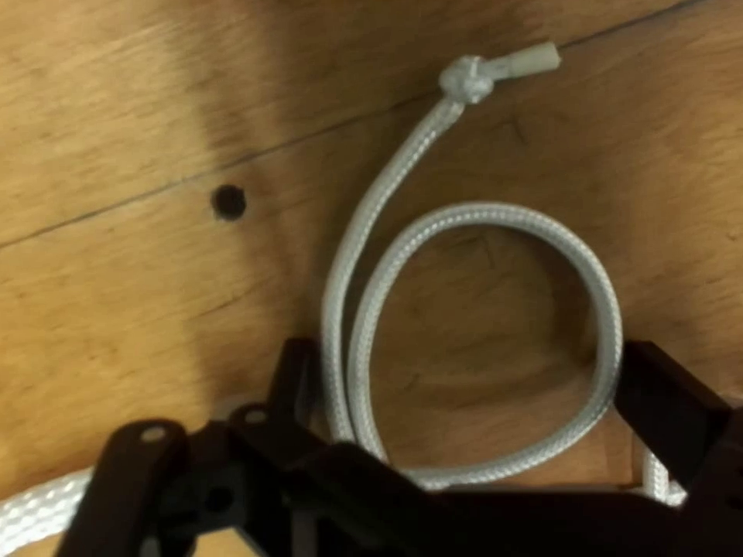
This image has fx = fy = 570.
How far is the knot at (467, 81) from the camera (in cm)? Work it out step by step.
Real span ≈ 1.1 cm
Edges: (454, 61), (480, 100)
Span in the image = √((480 − 454)² + (100 − 61)²) = 47 px
Distance from the camera = focal length × real span / span in the image = 570 × 1.1 / 47 = 13.3 cm
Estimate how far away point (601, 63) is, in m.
0.141
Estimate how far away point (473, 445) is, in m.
0.167
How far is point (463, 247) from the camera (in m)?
0.153
